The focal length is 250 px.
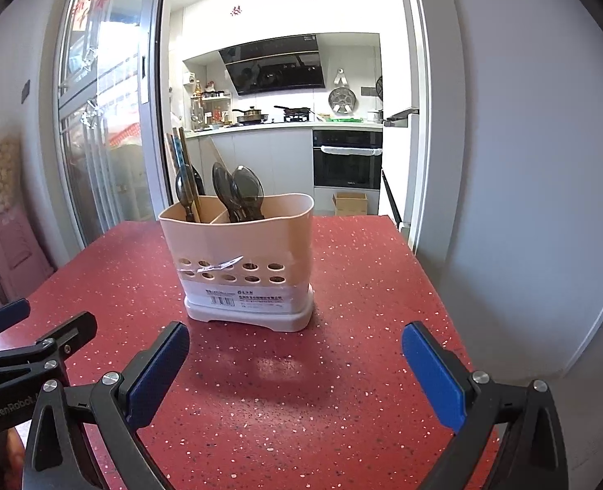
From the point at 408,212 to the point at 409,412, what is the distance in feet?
1.612

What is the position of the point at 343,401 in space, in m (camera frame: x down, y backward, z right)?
(0.134, -0.186, 0.037)

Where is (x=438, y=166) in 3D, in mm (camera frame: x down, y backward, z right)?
(-136, -377, 236)

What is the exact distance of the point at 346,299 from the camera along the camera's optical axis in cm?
31.3

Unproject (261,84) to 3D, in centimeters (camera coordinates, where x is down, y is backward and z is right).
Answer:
(-156.7, -209.3, -37.5)

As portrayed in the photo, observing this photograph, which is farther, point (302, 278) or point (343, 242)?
point (343, 242)

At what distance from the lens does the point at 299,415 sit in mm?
175

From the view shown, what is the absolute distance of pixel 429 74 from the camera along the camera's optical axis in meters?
0.311

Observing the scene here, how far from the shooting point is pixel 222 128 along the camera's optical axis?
75.19 inches

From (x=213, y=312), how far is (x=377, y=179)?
1.799 m

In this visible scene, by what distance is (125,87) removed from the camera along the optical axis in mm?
494

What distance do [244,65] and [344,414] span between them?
2.680 meters

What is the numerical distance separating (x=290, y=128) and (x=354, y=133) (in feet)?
1.590

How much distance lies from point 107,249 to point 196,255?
416 mm

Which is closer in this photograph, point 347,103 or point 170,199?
point 170,199

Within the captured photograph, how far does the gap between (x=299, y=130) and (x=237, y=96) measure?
0.976 metres

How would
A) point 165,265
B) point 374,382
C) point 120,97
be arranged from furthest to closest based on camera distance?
point 120,97, point 165,265, point 374,382

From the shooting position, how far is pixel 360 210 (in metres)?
1.802

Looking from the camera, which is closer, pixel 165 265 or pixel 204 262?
pixel 204 262

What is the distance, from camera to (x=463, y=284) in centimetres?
46.1

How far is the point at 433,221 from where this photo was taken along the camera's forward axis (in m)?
0.423

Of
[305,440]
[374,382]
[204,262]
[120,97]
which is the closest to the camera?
[305,440]

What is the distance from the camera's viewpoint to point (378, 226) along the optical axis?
52.2cm
